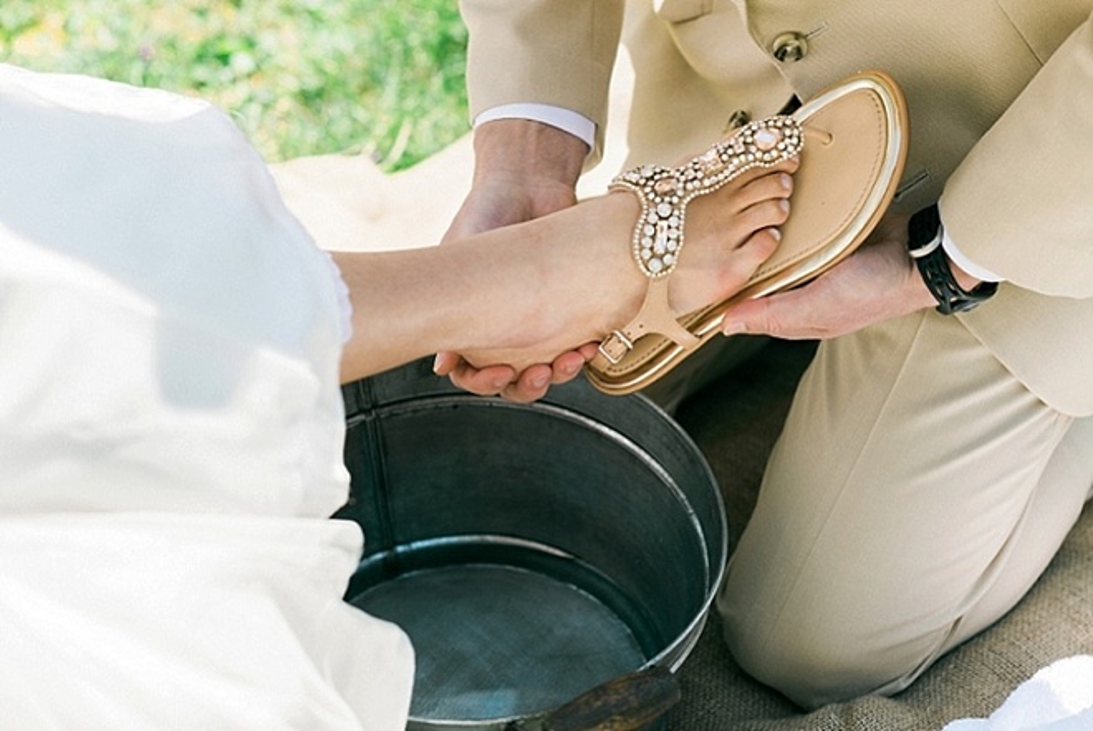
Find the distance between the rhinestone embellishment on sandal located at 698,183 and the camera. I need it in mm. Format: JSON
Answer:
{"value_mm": 1285}
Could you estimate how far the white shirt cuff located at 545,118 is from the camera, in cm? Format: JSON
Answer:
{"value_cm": 139.8}
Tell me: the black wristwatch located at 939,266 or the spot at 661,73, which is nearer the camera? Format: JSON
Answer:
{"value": "black wristwatch located at 939,266"}
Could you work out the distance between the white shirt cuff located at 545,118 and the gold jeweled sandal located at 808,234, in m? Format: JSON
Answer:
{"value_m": 0.226}
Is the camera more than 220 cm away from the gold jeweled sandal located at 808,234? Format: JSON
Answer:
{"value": false}
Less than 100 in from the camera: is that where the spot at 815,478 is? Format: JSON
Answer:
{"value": true}
